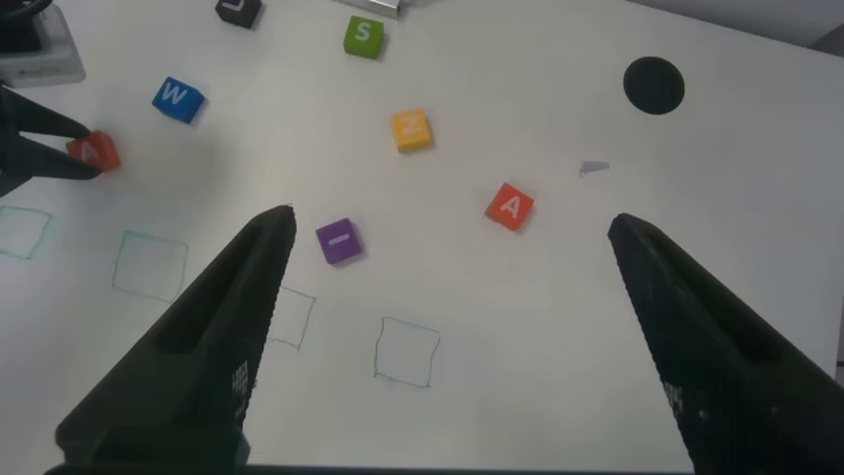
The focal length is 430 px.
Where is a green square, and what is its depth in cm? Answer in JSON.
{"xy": [364, 33], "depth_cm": 38.2}
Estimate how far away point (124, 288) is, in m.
0.357
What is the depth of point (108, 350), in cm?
34.8
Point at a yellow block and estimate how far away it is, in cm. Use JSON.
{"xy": [412, 131], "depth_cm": 37.0}
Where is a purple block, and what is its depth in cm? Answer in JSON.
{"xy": [338, 238], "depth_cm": 35.4}
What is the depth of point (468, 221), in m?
0.377
